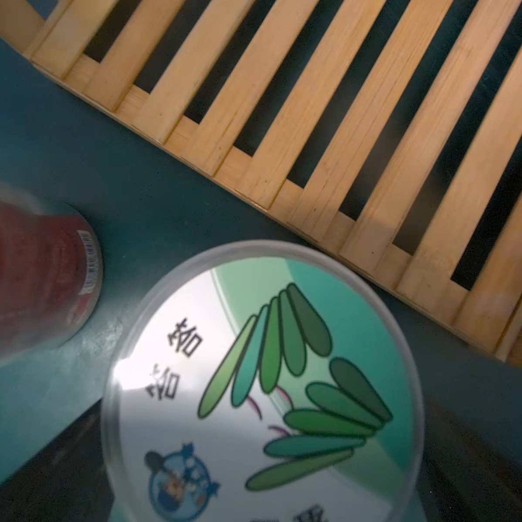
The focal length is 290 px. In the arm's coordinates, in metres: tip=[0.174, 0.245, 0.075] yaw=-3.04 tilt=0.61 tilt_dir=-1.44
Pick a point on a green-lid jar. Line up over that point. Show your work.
Green-lid jar: at (264, 388)
Where the gripper would land: (263, 412)
Error right in the picture ≈ 0.000 m
Error up in the picture ≈ 0.014 m
Picture right, in the arm's axes = (cos(yaw), sin(yaw)) = (cos(-3.04), sin(-3.04)) = (-0.995, -0.101)
Picture up, in the arm's axes = (-sin(yaw), cos(yaw)) = (0.101, -0.995)
Move = error right × picture right + error up × picture up = 0.000 × (-0.995, -0.101) + 0.014 × (0.101, -0.995) = (0.001, -0.014) m
Goal = tip + move = (0.174, 0.245) + (0.001, -0.014) = (0.175, 0.231) m
Distance to move = √(0.001² + (-0.014)²) = 0.014 m
Lined up before moving (within 0.02 m)? 0.014 < 0.02, so yes
